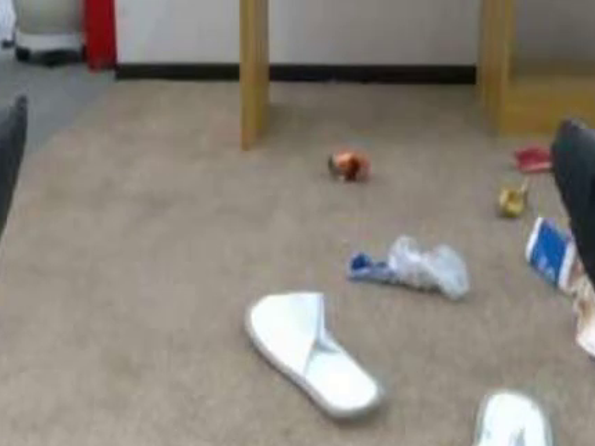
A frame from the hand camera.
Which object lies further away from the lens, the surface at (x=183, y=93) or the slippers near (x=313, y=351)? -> surface at (x=183, y=93)
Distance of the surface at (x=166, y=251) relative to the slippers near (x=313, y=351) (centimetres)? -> 40.8
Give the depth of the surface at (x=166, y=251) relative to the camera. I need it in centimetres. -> 125.1
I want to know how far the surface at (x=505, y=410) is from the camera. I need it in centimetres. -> 85.2
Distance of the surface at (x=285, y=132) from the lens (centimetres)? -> 182.4
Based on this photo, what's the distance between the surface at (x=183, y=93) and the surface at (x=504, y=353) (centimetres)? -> 140.5
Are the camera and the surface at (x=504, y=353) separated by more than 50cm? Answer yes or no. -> Yes.
